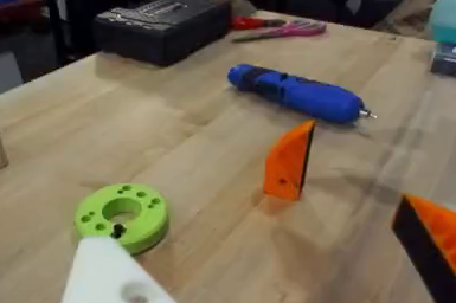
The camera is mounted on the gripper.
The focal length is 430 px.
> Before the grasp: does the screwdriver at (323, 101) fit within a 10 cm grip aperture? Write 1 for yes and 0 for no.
1
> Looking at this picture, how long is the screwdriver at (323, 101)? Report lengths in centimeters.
Around 21.2 cm.
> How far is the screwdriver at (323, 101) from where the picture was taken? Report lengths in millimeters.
Around 562 mm.
